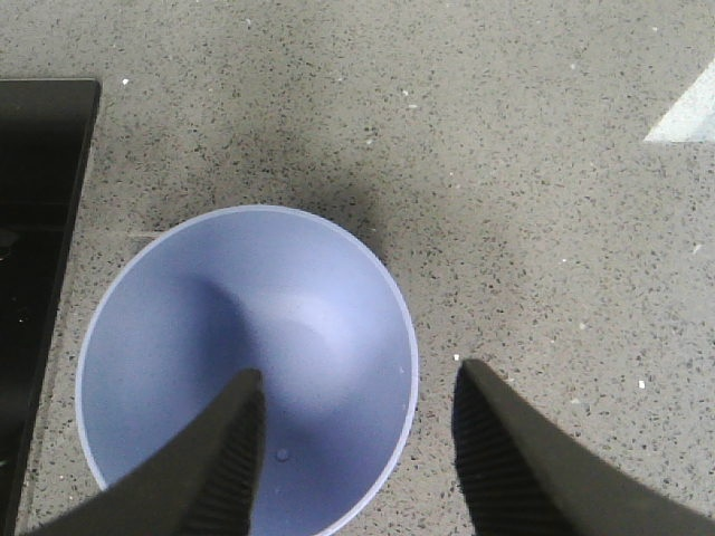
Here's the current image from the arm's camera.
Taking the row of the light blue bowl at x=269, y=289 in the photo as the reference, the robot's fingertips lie below it.
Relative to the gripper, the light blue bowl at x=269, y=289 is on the left.
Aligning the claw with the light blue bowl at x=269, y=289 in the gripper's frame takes 5 centimetres left and 5 centimetres down.
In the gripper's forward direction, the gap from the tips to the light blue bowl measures 17 centimetres.
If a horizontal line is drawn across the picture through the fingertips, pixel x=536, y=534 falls below it.
